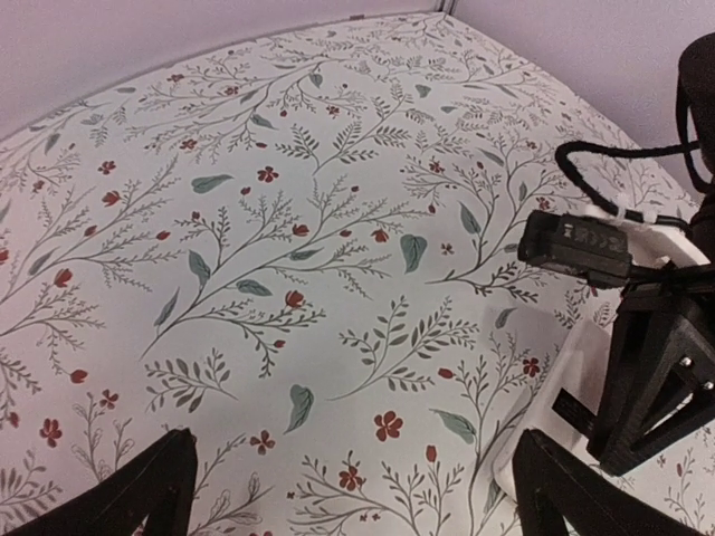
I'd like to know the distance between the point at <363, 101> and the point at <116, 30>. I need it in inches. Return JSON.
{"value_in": 11.6}
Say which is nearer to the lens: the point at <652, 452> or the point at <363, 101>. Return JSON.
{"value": "point at <652, 452>"}
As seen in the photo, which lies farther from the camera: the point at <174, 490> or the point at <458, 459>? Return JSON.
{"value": "point at <458, 459>"}
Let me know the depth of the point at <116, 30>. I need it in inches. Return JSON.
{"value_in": 12.4}
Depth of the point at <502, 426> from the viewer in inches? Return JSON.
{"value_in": 8.0}
